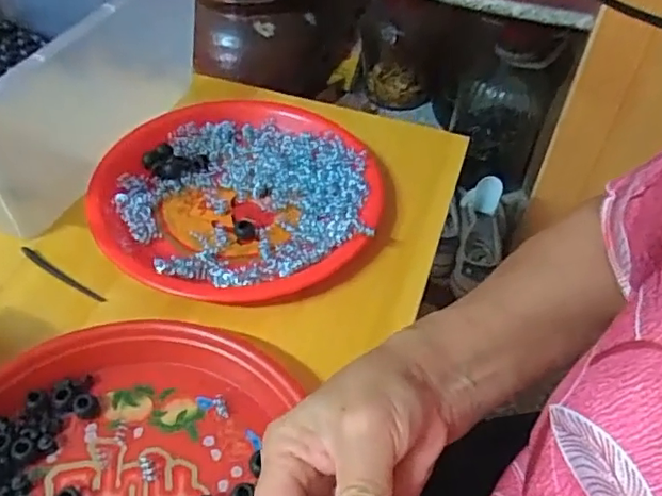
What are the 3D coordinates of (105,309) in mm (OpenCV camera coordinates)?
(-164, 44, 442)

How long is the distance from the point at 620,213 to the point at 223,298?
25.8cm

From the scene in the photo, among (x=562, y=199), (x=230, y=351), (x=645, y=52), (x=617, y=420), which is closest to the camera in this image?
(x=617, y=420)

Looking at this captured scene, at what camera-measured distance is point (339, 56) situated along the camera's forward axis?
55.75 inches

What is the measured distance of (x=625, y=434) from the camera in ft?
0.74

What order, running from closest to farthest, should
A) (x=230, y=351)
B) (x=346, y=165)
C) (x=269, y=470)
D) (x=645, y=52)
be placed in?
(x=269, y=470)
(x=230, y=351)
(x=346, y=165)
(x=645, y=52)

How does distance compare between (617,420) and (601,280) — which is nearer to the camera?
(617,420)

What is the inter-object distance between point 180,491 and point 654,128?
0.66 meters

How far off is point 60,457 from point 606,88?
0.65 m

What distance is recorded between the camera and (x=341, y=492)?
25.8 cm

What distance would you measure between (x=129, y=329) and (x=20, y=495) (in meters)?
0.11

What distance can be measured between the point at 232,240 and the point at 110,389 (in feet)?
0.48

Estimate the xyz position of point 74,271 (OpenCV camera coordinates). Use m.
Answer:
(-0.194, 0.018, 0.461)

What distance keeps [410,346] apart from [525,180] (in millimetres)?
977

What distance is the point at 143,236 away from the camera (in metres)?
0.48

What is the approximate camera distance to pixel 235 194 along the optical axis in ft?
1.71

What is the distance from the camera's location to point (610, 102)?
71.2cm

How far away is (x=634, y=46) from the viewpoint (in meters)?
0.66

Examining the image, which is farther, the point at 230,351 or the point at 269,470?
the point at 230,351

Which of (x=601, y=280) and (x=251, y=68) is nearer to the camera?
(x=601, y=280)

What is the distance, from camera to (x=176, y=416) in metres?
0.39

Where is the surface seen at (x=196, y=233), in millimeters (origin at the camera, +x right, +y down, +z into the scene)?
(-106, -11, 482)

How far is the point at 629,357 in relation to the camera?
0.778ft
